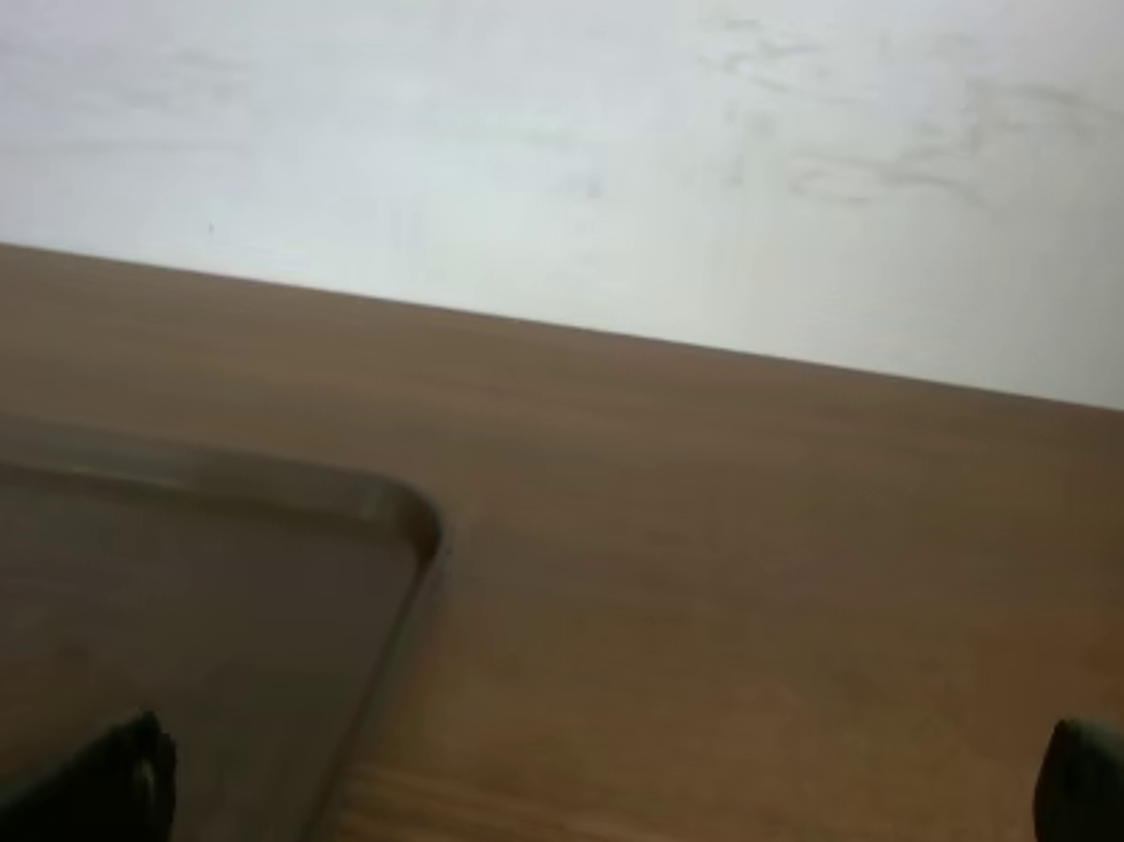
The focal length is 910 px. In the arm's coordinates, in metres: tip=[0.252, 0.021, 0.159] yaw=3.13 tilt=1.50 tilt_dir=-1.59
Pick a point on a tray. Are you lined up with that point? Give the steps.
Tray: pixel (4, 581)
Where the gripper would land if lowered vertically: below the picture
Error right in the picture ≈ -0.219 m
Error up in the picture ≈ 0.210 m
Picture right, in the arm's axes = (cos(yaw), sin(yaw)) = (cos(3.13), sin(3.13)) = (-1.000, 0.012)
Picture up, in the arm's axes = (-sin(yaw), cos(yaw)) = (-0.012, -1.000)
Move = error right × picture right + error up × picture up = -0.219 × (-1.000, 0.012) + 0.210 × (-0.012, -1.000) = (0.216, -0.213) m
Goal = tip + move = (0.252, 0.021) + (0.216, -0.213) = (0.468, -0.192) m
Length of the move = √(0.216² + (-0.213)²) = 0.303 m
Lined up (within 0.02 m)? 0.303 ≥ 0.02, so no
